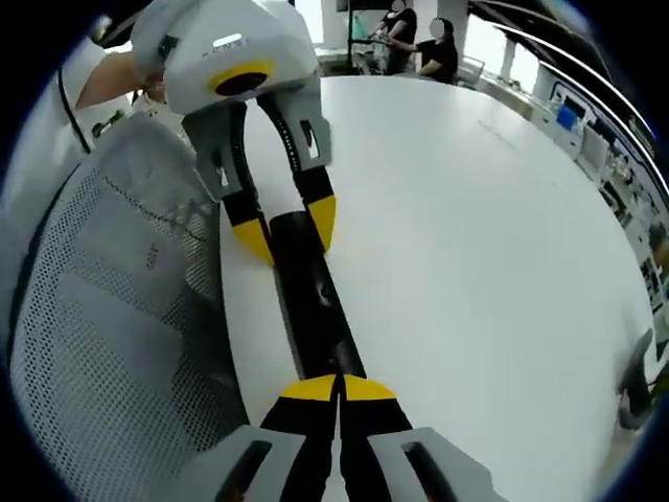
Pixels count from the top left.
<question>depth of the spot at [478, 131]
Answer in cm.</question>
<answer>roughly 33.5 centimeters</answer>
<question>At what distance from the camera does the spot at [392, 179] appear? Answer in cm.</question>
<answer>roughly 23.4 centimeters</answer>
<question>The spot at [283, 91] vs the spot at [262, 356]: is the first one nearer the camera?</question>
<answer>yes</answer>
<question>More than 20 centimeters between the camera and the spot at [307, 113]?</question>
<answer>no</answer>
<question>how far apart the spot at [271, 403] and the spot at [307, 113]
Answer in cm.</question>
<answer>roughly 20.0 centimeters</answer>
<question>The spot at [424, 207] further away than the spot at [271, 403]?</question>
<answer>yes</answer>
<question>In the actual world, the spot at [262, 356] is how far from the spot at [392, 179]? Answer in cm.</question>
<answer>roughly 22.2 centimeters</answer>
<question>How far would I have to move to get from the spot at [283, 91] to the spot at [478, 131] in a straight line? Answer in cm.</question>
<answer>roughly 44.6 centimeters</answer>
